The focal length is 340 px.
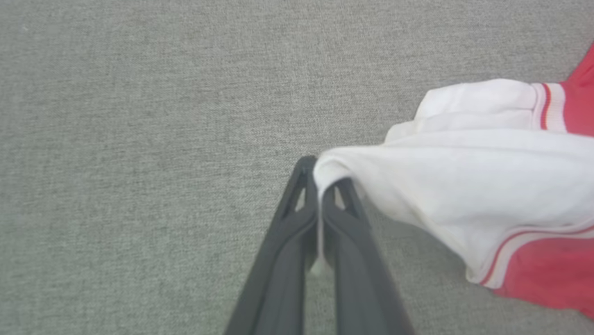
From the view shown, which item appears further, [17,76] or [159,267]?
[17,76]

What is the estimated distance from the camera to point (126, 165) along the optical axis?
169 mm

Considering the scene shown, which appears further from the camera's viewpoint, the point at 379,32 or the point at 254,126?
the point at 379,32

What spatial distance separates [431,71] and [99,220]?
181 mm

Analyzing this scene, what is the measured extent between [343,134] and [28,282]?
5.94 inches

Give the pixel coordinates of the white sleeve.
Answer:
[480, 173]

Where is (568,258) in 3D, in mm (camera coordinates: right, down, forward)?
(118, 40, 137)

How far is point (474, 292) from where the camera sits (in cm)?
14.4

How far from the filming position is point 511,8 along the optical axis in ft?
0.652

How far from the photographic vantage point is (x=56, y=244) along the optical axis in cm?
15.8

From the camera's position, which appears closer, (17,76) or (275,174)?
(275,174)

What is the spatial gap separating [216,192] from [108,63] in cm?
10.2

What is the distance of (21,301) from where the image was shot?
0.495 ft

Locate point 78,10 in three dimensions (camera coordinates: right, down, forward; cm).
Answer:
(-13.6, -9.8, 21.5)

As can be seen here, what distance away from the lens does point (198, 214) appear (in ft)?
0.519

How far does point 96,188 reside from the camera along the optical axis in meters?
0.166

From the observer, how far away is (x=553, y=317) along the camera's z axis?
0.139 metres

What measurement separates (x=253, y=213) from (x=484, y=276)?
0.339 feet
